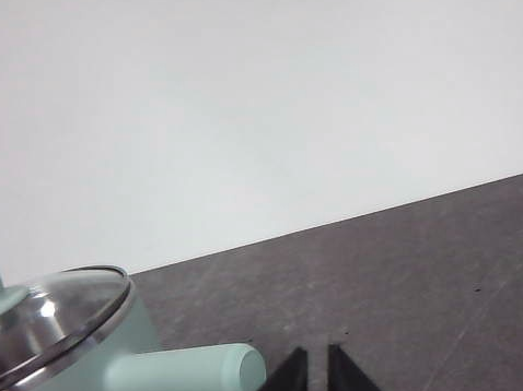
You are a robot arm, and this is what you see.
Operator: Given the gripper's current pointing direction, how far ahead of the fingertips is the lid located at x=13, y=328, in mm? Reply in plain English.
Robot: Around 132 mm forward.
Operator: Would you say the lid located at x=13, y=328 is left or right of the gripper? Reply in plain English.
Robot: Going by the photo, left.
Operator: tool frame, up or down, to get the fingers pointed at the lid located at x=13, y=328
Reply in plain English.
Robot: Go down.
